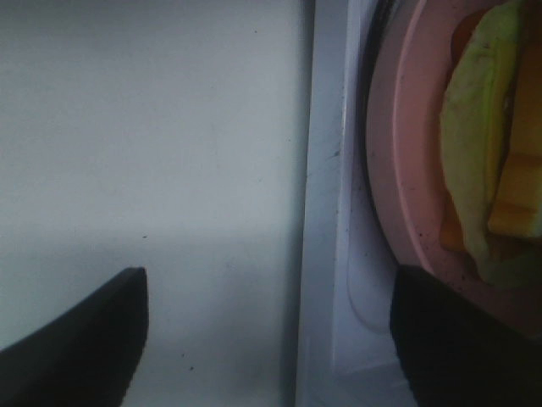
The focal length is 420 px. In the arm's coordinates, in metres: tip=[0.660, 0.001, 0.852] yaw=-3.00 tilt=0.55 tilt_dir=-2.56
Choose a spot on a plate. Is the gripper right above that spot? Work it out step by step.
Plate: at (399, 162)
Going straight down, the gripper lands at: (162, 222)
Error right in the picture ≈ 0.073 m
Error up in the picture ≈ 0.035 m
Picture right, in the arm's axes = (cos(yaw), sin(yaw)) = (cos(-3.00), sin(-3.00)) = (-0.990, -0.141)
Picture up, in the arm's axes = (-sin(yaw), cos(yaw)) = (0.141, -0.990)
Move = error right × picture right + error up × picture up = 0.073 × (-0.990, -0.141) + 0.035 × (0.141, -0.990) = (-0.067, -0.045) m
Goal = tip + move = (0.660, 0.001) + (-0.067, -0.045) = (0.593, -0.044) m
Length of the move = √((-0.067)² + (-0.045)²) = 0.081 m
Lined up (within 0.02 m)? 0.081 ≥ 0.02, so no
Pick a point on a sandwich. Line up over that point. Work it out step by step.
Sandwich: at (488, 144)
Going straight down, the gripper lands at: (162, 222)
Error right in the picture ≈ 0.147 m
Error up in the picture ≈ 0.041 m
Picture right, in the arm's axes = (cos(yaw), sin(yaw)) = (cos(-3.00), sin(-3.00)) = (-0.990, -0.141)
Picture up, in the arm's axes = (-sin(yaw), cos(yaw)) = (0.141, -0.990)
Move = error right × picture right + error up × picture up = 0.147 × (-0.990, -0.141) + 0.041 × (0.141, -0.990) = (-0.140, -0.061) m
Goal = tip + move = (0.660, 0.001) + (-0.140, -0.061) = (0.520, -0.060) m
Length of the move = √((-0.140)² + (-0.061)²) = 0.153 m
Lined up before moving (within 0.02 m)? 0.153 ≥ 0.02, so no
